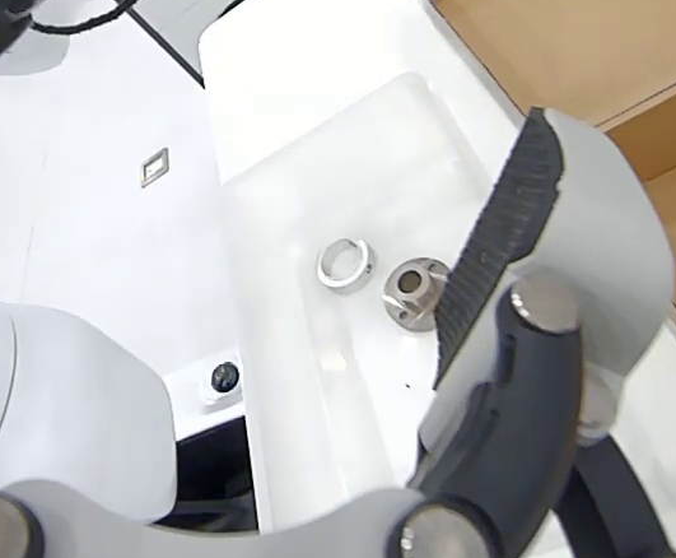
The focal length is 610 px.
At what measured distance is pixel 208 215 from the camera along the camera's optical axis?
186.0cm

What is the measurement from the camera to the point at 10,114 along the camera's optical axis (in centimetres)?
322.0

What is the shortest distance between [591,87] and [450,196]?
0.453ft

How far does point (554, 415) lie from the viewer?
0.075 m

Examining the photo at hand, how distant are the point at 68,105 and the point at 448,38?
9.074ft

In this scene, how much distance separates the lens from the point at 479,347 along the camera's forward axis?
0.088 meters

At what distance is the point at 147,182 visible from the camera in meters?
2.136

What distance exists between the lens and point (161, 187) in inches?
81.30

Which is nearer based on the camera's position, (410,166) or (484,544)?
(484,544)

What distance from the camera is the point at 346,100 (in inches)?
24.85

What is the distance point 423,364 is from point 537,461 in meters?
0.395

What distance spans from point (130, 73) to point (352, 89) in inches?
91.86

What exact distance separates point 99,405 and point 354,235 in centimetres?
25.7

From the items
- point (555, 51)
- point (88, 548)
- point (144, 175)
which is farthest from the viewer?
point (144, 175)

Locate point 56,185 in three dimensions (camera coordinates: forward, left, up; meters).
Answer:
(2.510, 1.251, 0.381)

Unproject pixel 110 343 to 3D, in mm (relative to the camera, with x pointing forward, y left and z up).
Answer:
(574, 218, -63)

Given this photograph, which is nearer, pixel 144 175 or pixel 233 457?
pixel 233 457

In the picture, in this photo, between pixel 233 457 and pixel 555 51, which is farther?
pixel 233 457

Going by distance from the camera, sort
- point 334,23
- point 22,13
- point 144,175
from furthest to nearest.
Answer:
point 144,175 → point 334,23 → point 22,13

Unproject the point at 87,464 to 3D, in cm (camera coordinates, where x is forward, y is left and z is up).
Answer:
(49.0, 19.9, -14.5)

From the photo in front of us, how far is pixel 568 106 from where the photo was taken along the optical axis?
490 millimetres

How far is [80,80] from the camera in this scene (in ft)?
9.493

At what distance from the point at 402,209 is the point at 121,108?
2306 millimetres
